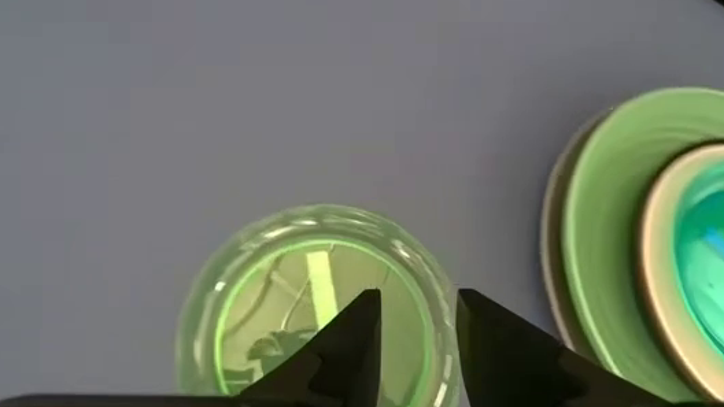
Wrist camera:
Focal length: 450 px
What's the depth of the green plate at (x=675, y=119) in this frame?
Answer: Close to 30.7 cm.
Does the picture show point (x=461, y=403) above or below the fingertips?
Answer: In the picture, point (x=461, y=403) is below the fingertips.
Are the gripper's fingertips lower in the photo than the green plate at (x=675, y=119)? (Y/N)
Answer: Y.
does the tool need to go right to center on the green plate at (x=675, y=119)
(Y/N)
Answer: Y.
